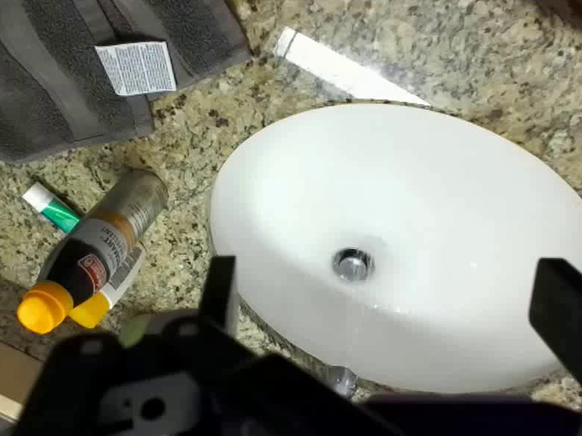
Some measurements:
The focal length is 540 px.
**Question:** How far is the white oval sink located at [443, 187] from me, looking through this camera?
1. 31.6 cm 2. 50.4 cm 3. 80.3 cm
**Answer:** 2

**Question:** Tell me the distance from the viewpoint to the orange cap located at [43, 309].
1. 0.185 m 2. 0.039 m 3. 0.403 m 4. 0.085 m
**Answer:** 3

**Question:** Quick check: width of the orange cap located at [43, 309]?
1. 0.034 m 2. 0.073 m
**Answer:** 1

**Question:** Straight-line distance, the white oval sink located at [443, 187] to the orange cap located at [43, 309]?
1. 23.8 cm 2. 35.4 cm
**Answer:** 2

